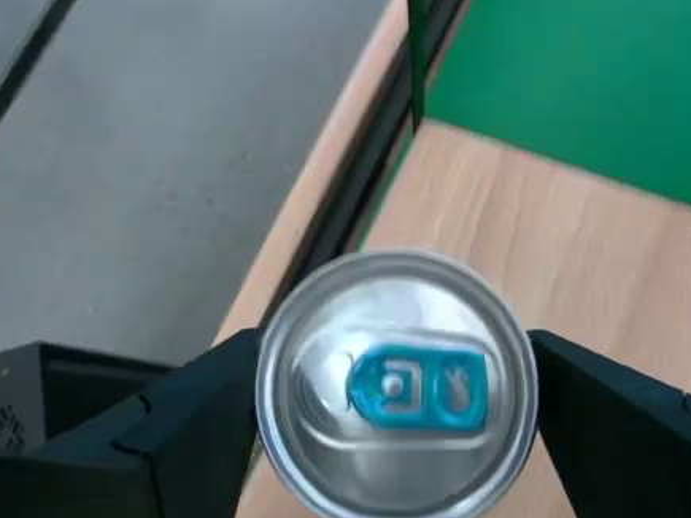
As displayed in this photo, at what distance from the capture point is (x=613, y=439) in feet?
0.247

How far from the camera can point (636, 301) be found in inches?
8.35

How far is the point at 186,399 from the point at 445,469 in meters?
0.046

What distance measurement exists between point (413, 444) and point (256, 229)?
3.784ft

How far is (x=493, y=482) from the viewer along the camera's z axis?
8.8 cm

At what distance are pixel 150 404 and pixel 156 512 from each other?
0.016 m

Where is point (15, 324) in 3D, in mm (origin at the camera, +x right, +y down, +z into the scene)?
(-819, 163, 1265)

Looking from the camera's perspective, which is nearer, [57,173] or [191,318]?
[191,318]

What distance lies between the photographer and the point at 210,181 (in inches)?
50.19

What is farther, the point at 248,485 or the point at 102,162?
the point at 102,162

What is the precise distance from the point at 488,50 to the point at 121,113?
1304 millimetres

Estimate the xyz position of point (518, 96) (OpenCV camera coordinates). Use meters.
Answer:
(0.099, -0.093, 0.293)

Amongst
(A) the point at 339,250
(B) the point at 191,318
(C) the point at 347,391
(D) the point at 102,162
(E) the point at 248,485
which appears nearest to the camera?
(C) the point at 347,391

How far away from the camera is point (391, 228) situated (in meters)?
0.236

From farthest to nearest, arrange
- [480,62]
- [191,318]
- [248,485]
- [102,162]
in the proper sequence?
[102,162], [191,318], [480,62], [248,485]

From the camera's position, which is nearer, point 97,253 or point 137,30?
point 97,253

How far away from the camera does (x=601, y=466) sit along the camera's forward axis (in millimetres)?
79

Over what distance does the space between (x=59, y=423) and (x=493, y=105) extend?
0.585 meters

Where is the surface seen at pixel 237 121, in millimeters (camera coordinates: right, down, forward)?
(-275, -349, 1310)

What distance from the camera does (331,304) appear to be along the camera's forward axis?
9.8cm

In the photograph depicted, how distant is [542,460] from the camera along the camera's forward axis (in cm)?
20.0

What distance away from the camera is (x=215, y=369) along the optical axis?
84 millimetres

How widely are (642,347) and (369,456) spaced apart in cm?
16.4
